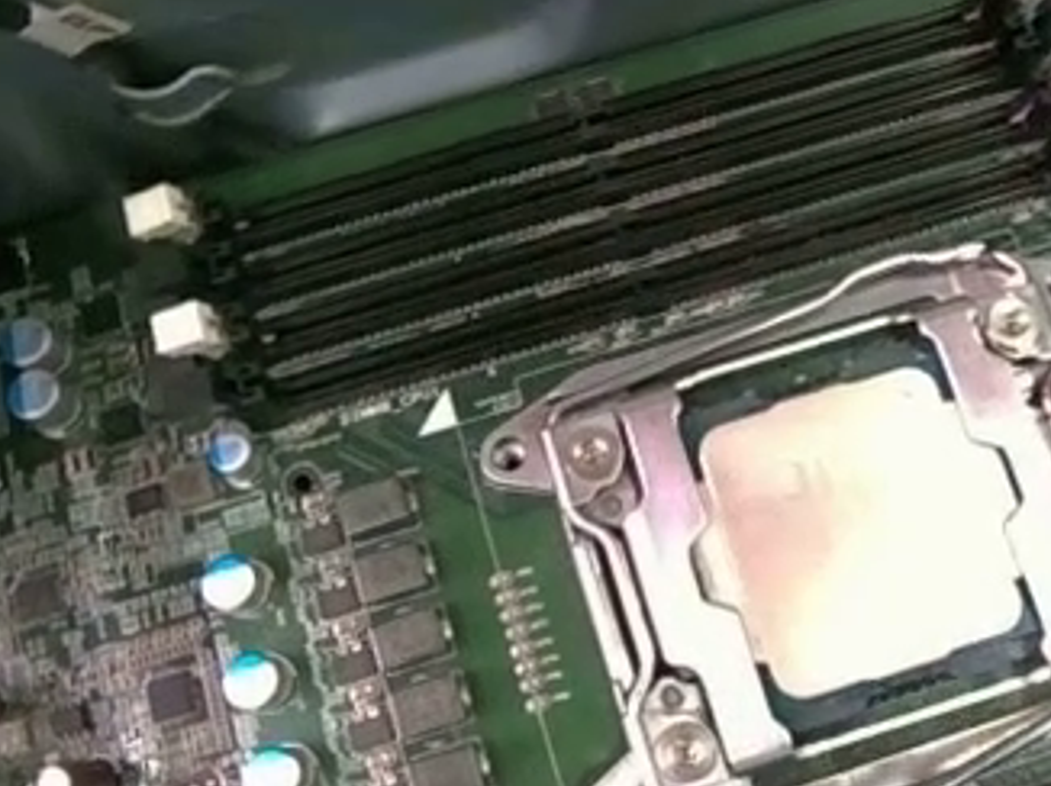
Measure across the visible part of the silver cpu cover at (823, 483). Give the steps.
Actual span ≈ 7.4 cm
Edges: (763, 315), (927, 773)
Span in the image = √((927 − 763)² + (773 − 315)²) = 486 px
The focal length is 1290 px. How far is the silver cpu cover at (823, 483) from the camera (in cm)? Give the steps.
Distance from the camera = focal length × actual span ÷ span in the image = 1290 × 7.4 ÷ 486 = 19.6 cm
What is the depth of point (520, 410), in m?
0.20
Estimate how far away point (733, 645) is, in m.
0.19
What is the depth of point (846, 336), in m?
0.20
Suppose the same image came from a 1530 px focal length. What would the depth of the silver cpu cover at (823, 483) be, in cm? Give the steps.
Distance from the camera = focal length × actual span ÷ span in the image = 1530 × 7.4 ÷ 486 = 23.3 cm
